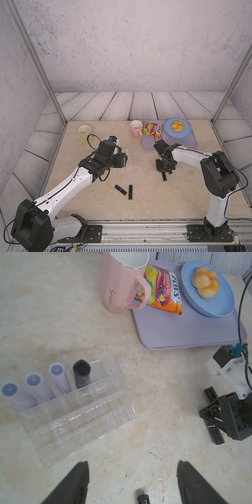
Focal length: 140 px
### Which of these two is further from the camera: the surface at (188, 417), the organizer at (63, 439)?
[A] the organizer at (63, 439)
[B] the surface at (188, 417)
[B]

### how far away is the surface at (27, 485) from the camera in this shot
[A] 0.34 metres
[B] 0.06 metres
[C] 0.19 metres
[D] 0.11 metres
[C]

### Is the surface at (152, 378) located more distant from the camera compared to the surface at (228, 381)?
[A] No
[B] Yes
[B]

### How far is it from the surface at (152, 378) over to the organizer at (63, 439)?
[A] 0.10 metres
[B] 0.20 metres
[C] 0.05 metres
[B]

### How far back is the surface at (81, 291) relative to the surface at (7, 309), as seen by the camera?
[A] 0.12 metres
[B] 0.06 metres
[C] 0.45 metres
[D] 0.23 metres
[B]

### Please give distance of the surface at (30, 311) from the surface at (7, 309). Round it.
0.04 metres.

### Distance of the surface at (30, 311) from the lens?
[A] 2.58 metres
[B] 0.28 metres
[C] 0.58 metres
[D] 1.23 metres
[B]

